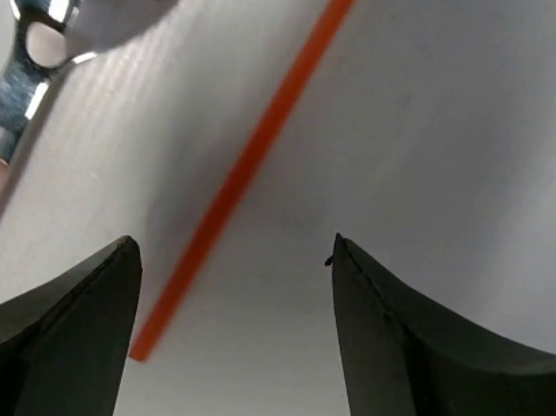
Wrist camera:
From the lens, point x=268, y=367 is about 178 millimetres away.
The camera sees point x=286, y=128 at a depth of 141 millimetres.
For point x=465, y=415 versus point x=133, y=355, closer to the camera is point x=465, y=415.
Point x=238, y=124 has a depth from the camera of 140 millimetres.
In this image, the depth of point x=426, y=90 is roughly 135 millimetres.
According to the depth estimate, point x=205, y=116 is 140 millimetres from the camera.
